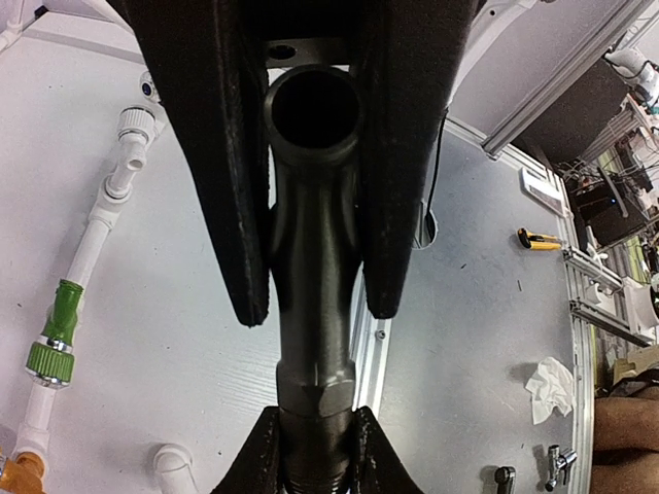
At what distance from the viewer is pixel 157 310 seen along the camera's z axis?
35.1 cm

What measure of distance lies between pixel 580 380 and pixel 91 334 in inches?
30.71

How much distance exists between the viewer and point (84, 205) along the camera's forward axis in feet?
1.21

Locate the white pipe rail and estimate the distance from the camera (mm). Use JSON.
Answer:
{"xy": [91, 242], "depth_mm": 330}

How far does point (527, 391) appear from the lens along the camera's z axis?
1.480ft

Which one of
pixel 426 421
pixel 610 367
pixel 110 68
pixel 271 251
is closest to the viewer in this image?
pixel 271 251

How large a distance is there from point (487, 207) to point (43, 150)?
0.73 metres

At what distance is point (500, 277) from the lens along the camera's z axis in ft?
1.75

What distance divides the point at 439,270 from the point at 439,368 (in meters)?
0.14

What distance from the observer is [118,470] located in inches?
10.32

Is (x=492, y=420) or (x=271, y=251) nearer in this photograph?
(x=271, y=251)

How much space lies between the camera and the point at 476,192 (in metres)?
0.60

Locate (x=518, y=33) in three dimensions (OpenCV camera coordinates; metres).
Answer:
(0.342, -0.358, 0.465)

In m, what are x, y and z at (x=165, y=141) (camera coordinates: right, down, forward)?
(-0.216, -0.138, 0.443)

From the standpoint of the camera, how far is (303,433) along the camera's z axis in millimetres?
74

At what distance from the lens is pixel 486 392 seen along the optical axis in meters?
0.43

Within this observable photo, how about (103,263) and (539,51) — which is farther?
(539,51)

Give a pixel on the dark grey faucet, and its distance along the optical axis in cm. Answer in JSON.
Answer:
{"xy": [314, 196], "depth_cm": 6.5}

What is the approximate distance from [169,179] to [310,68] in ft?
1.36

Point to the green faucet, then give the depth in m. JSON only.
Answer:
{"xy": [57, 334], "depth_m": 0.205}
